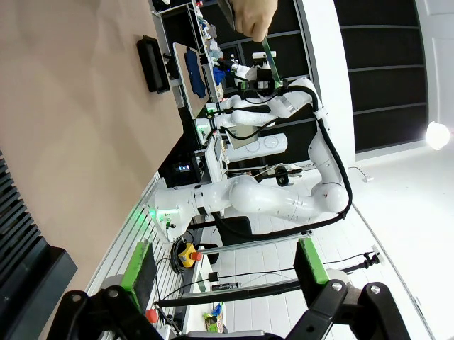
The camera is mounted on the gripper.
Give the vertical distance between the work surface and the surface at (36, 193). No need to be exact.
Measured up from the work surface, the surface at (36, 193) is at 0 cm.
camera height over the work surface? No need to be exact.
The camera is 26 cm above the work surface.
